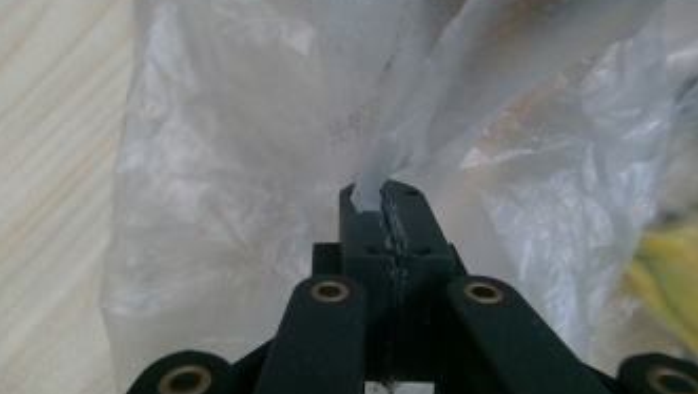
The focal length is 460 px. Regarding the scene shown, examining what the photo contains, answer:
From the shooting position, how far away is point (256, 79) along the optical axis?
0.532ft

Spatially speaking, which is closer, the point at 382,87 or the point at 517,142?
the point at 382,87

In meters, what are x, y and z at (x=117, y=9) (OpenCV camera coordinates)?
(-0.092, -0.074, 0.176)

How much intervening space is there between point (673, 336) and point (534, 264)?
45 mm

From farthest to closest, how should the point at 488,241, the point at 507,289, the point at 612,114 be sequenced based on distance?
1. the point at 612,114
2. the point at 488,241
3. the point at 507,289

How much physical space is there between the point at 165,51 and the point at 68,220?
0.07m

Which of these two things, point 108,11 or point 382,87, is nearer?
point 382,87

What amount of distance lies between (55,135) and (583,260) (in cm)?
18.3

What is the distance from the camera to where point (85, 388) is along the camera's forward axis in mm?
134

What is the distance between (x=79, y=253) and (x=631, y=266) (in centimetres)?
17.9

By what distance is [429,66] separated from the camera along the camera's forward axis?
0.11m

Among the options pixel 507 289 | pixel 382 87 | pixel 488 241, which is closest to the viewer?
pixel 507 289

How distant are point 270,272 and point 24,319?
7.8 cm

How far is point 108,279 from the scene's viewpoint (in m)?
0.14

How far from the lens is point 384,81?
0.397 ft

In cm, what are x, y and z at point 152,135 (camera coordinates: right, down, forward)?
(-7.0, -2.2, 16.0)

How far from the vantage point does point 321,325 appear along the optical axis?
0.07 metres

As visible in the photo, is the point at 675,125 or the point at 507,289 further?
the point at 675,125

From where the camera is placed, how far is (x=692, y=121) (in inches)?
6.76

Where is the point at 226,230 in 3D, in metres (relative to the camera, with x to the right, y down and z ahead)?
(-0.039, 0.011, 0.146)

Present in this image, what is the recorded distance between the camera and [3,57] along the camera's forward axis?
0.17 meters

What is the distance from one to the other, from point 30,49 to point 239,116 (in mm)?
87

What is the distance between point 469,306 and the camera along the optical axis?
0.232 feet
